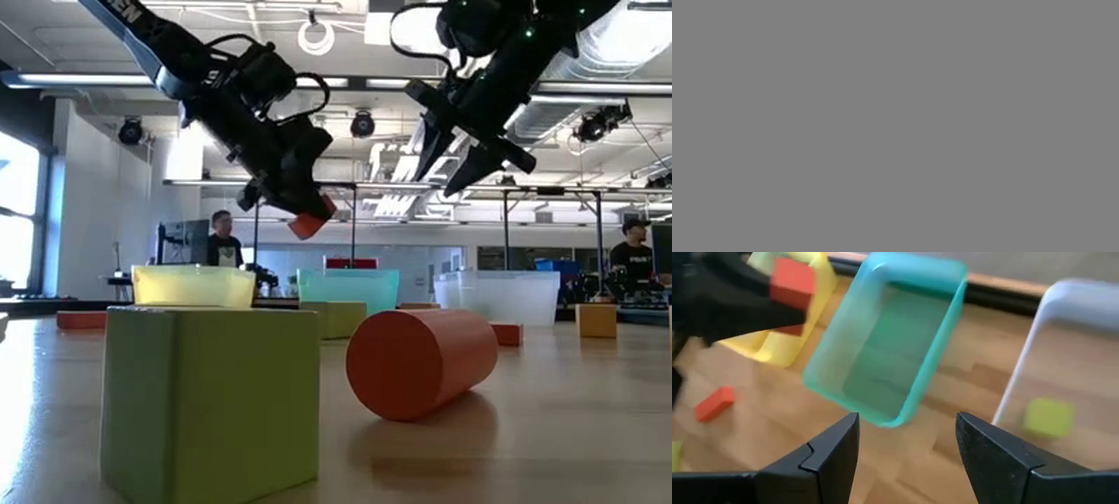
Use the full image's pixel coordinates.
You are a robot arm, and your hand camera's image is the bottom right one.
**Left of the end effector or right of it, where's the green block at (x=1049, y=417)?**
right

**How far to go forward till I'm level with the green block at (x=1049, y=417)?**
9.1cm

